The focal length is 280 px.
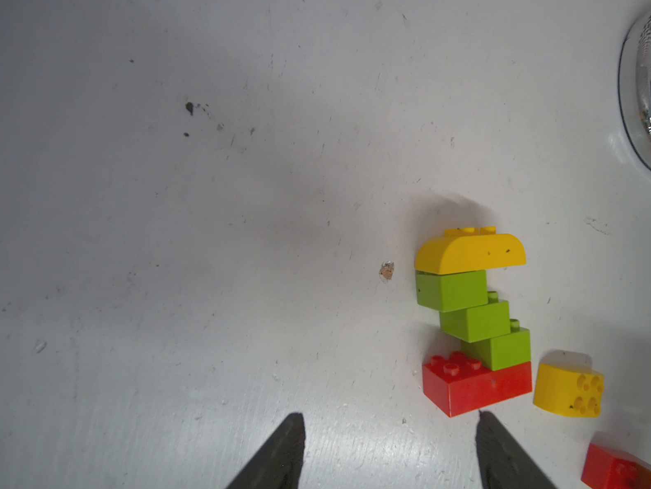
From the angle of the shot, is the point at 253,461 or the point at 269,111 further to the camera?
the point at 269,111

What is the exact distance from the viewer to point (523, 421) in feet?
0.623

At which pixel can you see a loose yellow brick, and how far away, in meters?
(568, 391), 0.178 meters

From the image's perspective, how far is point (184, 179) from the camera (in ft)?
0.521

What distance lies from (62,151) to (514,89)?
0.280 meters

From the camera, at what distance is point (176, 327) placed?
0.154 meters

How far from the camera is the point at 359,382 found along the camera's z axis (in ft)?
0.553

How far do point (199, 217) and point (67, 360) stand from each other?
3.23 inches

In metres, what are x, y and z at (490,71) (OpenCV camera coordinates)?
(0.126, -0.123, 0.198)

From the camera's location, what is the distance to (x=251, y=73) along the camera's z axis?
0.549ft

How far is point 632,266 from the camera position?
21.9 centimetres

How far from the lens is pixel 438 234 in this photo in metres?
0.183

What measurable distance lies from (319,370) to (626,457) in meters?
0.273

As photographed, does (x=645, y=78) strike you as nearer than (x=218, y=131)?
No

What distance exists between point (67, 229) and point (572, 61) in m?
0.366

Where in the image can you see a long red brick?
(476, 388)

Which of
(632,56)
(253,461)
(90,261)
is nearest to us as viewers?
(253,461)

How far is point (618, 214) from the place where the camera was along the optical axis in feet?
0.716

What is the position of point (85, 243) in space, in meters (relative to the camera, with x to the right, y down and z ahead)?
(-0.108, 0.000, 0.150)
